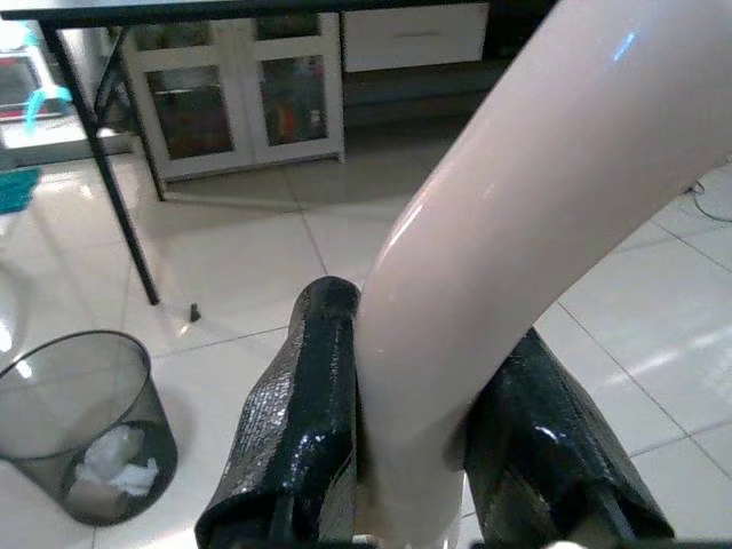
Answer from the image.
<question>I'd like the distance from the camera to the spot at (x=120, y=367). (in metres) Number only.</question>
<answer>0.807</answer>
<question>What's farther from the viewpoint: the spot at (x=342, y=334) or the spot at (x=157, y=532)?</question>
<answer>spot at (x=157, y=532)</answer>
<question>Judge whether the spot at (x=185, y=336) lies more than 2 m away from the camera.</question>
<answer>no</answer>
<question>Estimate how far from the lens the spot at (x=713, y=130) is. (in metres) Number only.</question>
<answer>0.069</answer>
